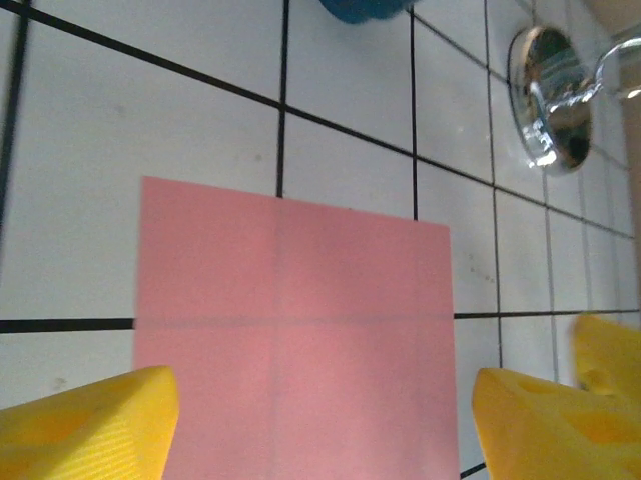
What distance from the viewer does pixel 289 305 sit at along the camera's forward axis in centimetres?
18.0

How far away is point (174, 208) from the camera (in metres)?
0.151

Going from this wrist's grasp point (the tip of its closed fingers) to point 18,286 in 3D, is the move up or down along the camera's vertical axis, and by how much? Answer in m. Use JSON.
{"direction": "up", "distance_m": 0.021}

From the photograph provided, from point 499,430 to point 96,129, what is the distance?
14.9cm

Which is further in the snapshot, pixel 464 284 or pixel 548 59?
pixel 548 59

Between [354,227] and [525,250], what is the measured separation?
0.663ft

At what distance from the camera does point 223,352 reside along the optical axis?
158 millimetres

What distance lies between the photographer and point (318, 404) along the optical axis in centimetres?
18.5

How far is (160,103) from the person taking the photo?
15.1 cm

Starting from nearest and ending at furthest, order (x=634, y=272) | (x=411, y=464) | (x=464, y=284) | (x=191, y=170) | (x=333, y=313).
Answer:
(x=191, y=170) → (x=333, y=313) → (x=411, y=464) → (x=464, y=284) → (x=634, y=272)

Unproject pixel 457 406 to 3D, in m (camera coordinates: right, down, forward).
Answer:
(0.089, 0.106, 0.253)

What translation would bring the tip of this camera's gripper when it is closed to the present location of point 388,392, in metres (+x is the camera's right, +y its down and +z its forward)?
(0.036, 0.047, 0.121)

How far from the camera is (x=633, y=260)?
0.547m

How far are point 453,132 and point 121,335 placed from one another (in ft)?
0.807

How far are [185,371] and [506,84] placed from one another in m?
0.345

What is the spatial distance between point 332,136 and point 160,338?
0.418ft

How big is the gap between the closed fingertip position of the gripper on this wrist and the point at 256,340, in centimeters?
7.9

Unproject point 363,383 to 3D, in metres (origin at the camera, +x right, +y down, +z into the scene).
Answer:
(0.023, 0.073, 0.204)

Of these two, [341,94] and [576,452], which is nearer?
[576,452]

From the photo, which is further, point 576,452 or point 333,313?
point 333,313

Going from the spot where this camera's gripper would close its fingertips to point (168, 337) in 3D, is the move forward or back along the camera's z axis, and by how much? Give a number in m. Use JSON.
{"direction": "forward", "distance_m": 0.051}

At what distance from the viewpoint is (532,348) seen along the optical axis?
0.328 m

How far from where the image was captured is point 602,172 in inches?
19.54

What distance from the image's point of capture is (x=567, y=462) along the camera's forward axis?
60 millimetres

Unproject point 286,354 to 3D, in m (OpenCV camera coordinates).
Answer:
(-0.014, 0.050, 0.176)

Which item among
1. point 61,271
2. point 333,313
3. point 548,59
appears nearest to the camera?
point 61,271

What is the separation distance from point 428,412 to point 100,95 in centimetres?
23.0
